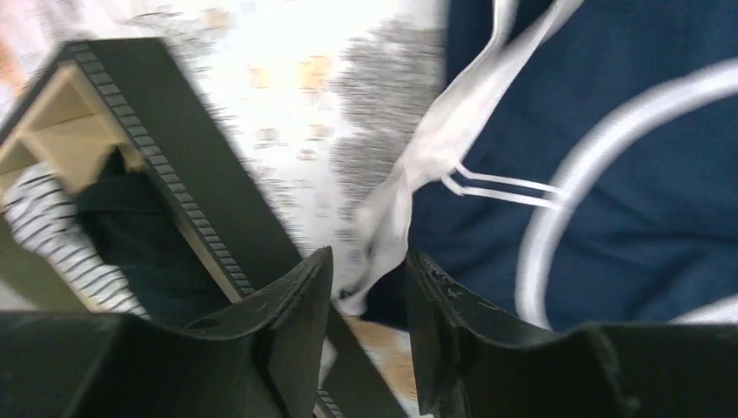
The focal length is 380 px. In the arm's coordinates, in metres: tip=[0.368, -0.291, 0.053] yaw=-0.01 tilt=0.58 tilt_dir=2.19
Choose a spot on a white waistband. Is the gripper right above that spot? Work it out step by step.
White waistband: at (408, 187)
Going straight down, the gripper lands at: (385, 234)
Offset right in the picture ≈ 0.009 m
Offset up in the picture ≈ 0.023 m
Picture right, in the arm's axes = (cos(yaw), sin(yaw)) = (cos(-0.01), sin(-0.01)) = (1.000, -0.010)
Picture up, in the arm's axes = (-sin(yaw), cos(yaw)) = (0.010, 1.000)
Move = offset right × picture right + offset up × picture up = 0.009 × (1.000, -0.010) + 0.023 × (0.010, 1.000) = (0.009, 0.023) m
Goal = tip + move = (0.368, -0.291) + (0.009, 0.023) = (0.377, -0.268) m
Length of the move = √(0.009² + 0.023²) = 0.025 m
Lined up (within 0.02 m)? 0.025 ≥ 0.02, so no
